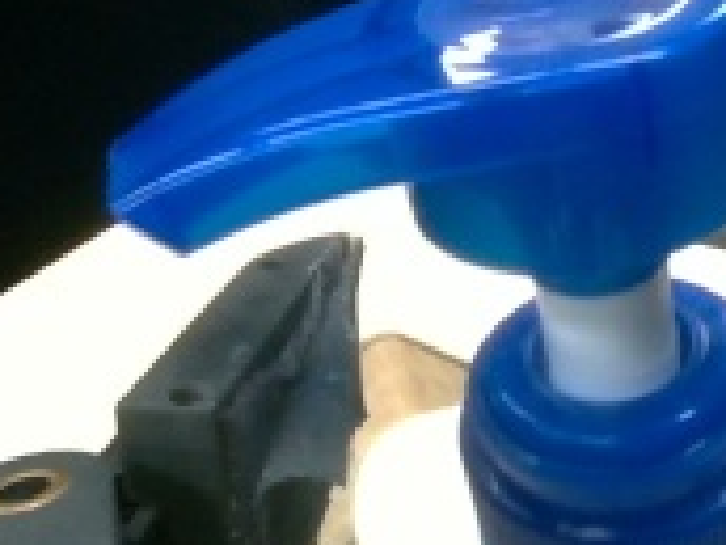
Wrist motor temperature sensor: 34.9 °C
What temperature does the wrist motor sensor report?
34.9 °C
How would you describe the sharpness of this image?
The image is somewhat blurry and lacks fine detail.
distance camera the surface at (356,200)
Roughly 62.2 centimeters
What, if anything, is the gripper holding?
Nothing appears to be held.
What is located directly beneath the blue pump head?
A white stem is directly beneath the blue pump head.
